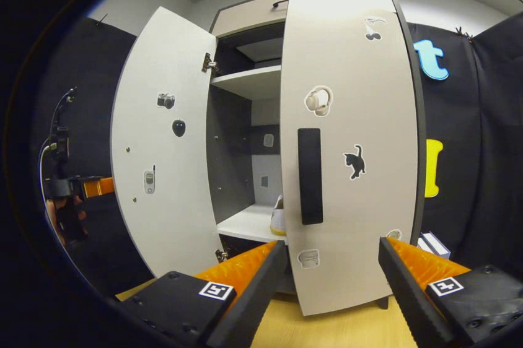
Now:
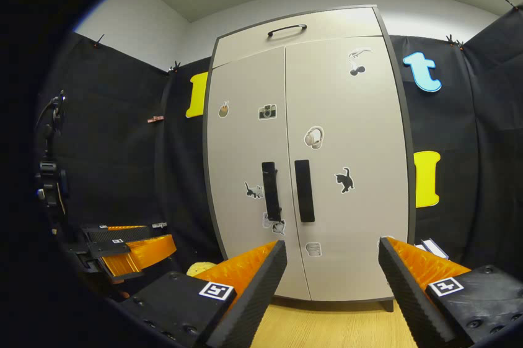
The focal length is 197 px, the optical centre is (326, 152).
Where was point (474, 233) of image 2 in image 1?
[471, 228]
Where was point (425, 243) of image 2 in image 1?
[426, 237]
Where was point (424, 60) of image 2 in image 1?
[432, 48]
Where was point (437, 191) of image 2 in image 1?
[437, 182]
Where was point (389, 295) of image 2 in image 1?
[388, 294]
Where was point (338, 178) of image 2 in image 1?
[348, 158]
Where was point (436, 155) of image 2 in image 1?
[439, 145]
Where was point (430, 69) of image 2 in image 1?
[438, 57]
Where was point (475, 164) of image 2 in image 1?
[477, 157]
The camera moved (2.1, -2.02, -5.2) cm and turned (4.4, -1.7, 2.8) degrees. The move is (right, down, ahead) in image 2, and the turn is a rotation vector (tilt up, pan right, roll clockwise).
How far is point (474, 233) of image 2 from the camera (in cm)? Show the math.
In image 1: (471, 228)
Lens distortion: too large to triangulate
Depth by eye ≈ 84.8 cm
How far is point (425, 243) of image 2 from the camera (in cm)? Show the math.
In image 1: (426, 237)
Lens distortion: too large to triangulate
Depth by eye ≈ 57.4 cm
